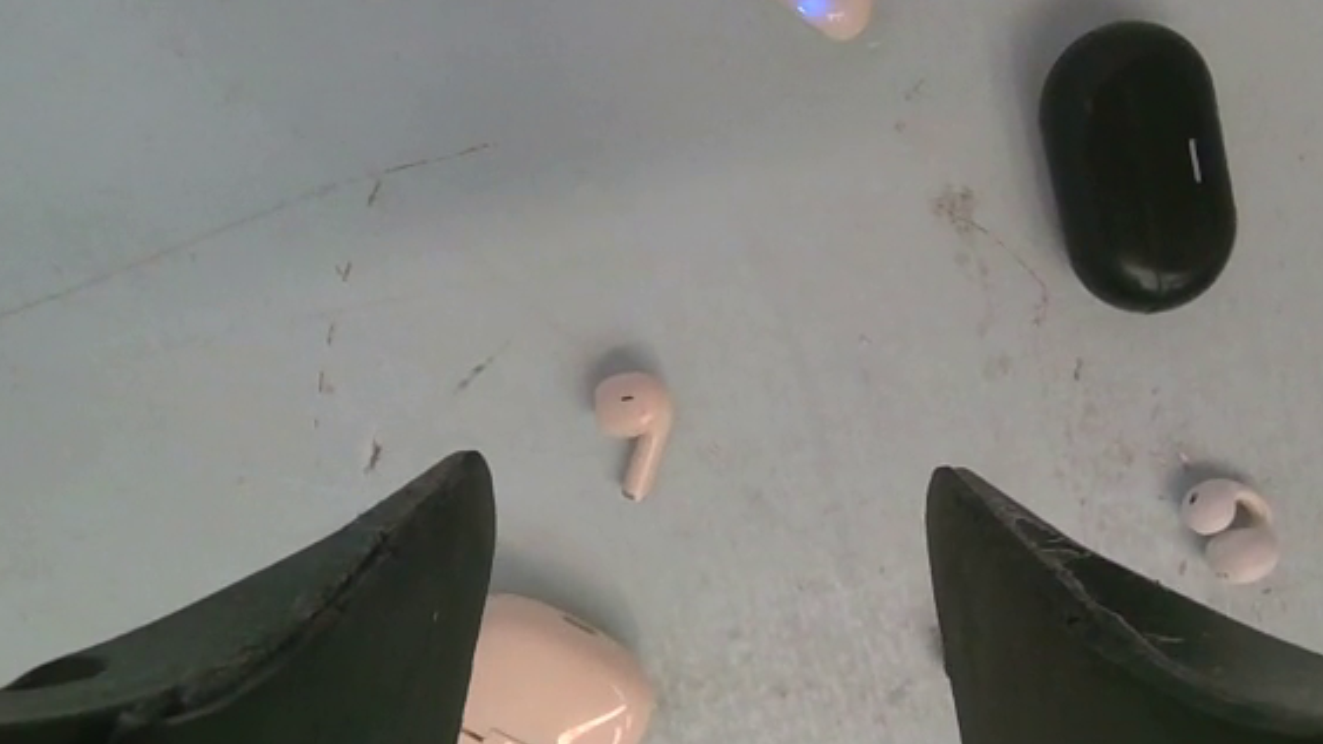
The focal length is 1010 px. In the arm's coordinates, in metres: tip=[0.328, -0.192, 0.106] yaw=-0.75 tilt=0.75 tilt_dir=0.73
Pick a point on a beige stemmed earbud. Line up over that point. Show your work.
Beige stemmed earbud: pixel (636, 404)
Going straight down, the gripper lands at: (668, 391)
Offset right in the image ≈ -0.007 m
Offset up in the image ≈ -0.003 m
Image right, in the arm's axes = (cos(yaw), sin(yaw)) = (cos(-0.75), sin(-0.75)) = (0.732, -0.682)
Image up, in the arm's axes = (-sin(yaw), cos(yaw)) = (0.682, 0.732)
Move = offset right · image right + offset up · image up = -0.007 · (0.732, -0.682) + (-0.003) · (0.682, 0.732) = (-0.007, 0.003) m
Target = tip + move = (0.328, -0.192) + (-0.007, 0.003) = (0.321, -0.189) m
Length of the move = √((-0.007)² + 0.003²) = 0.008 m
Lined up before moving (within 0.02 m)? 0.008 < 0.02, so yes
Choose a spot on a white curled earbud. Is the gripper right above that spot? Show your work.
White curled earbud: pixel (1244, 550)
Going straight down, the gripper lands at: (668, 391)
Offset right in the image ≈ 0.146 m
Offset up in the image ≈ -0.043 m
Image right, in the arm's axes = (cos(yaw), sin(yaw)) = (cos(-0.75), sin(-0.75)) = (0.732, -0.682)
Image up, in the arm's axes = (-sin(yaw), cos(yaw)) = (0.682, 0.732)
Move = offset right · image right + offset up · image up = 0.146 · (0.732, -0.682) + (-0.043) · (0.682, 0.732) = (0.078, -0.131) m
Target = tip + move = (0.328, -0.192) + (0.078, -0.131) = (0.406, -0.323) m
Length of the move = √(0.078² + (-0.131)²) = 0.152 m
Lined up (within 0.02 m)? 0.152 ≥ 0.02, so no
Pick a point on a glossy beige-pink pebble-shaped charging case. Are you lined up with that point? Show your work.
Glossy beige-pink pebble-shaped charging case: pixel (559, 693)
Going straight down, the gripper lands at: (668, 391)
Offset right in the image ≈ -0.026 m
Offset up in the image ≈ -0.068 m
Image right, in the arm's axes = (cos(yaw), sin(yaw)) = (cos(-0.75), sin(-0.75)) = (0.732, -0.682)
Image up, in the arm's axes = (-sin(yaw), cos(yaw)) = (0.682, 0.732)
Move = offset right · image right + offset up · image up = -0.026 · (0.732, -0.682) + (-0.068) · (0.682, 0.732) = (-0.065, -0.032) m
Target = tip + move = (0.328, -0.192) + (-0.065, -0.032) = (0.263, -0.224) m
Length of the move = √((-0.065)² + (-0.032)²) = 0.072 m
Lined up (within 0.02 m)? 0.072 ≥ 0.02, so no
